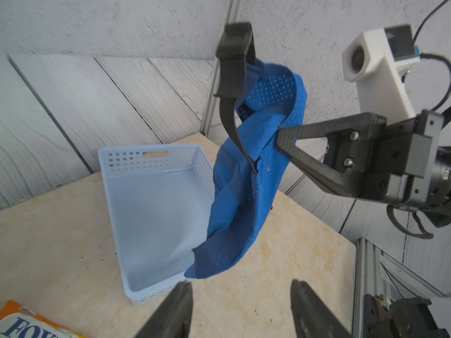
Relative to where the hand is now, is the orange snack packet near (26,322) left or right?
Left.

Relative to where the hand is now, is the blue cap near (252,181) left or right?
Right.

How far should the end effector advance along its axis to be level with the orange snack packet near (26,322)?
Approx. 83 millimeters.

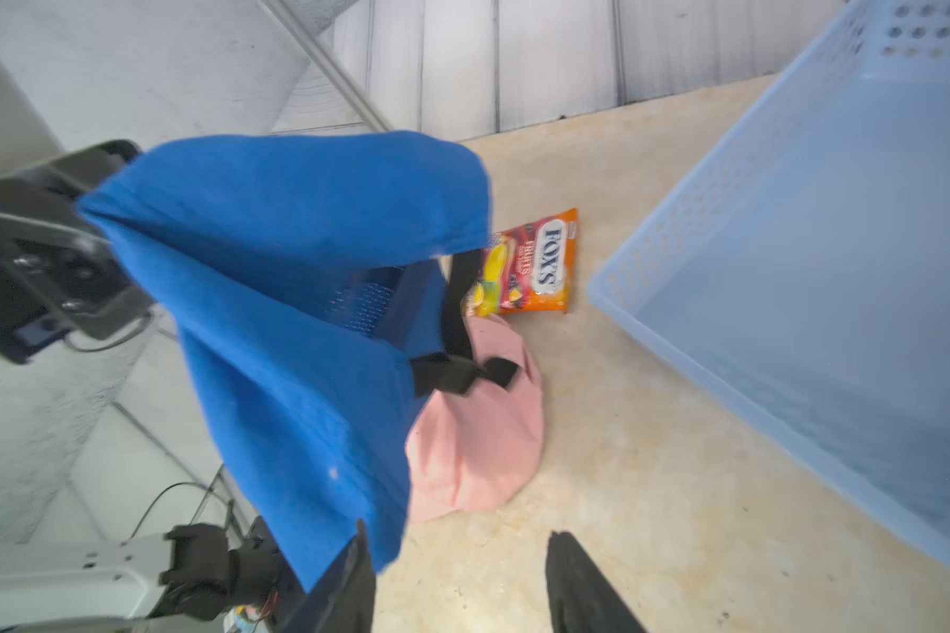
Relative to where the hand is now, is the blue cap near (292,275) left or right?
Left.

How far should the end effector advance along its axis to be level with the blue cap near (292,275)?
Approx. 61 millimeters.

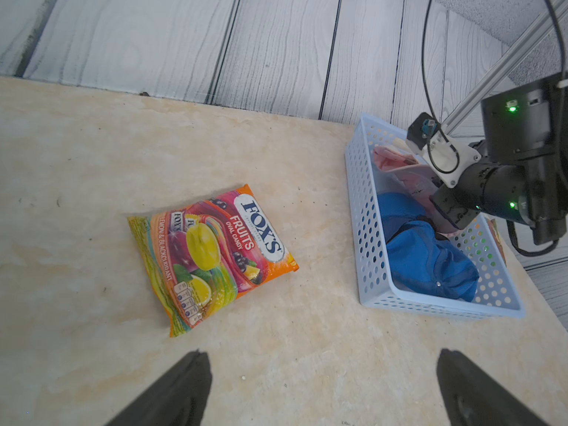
Relative to where the hand is now, is the blue baseball cap near (426,258) left or right?
Right.

How far should the end effector advance along its axis to be level with the blue baseball cap near (426,258)?
Approx. 237 millimeters.

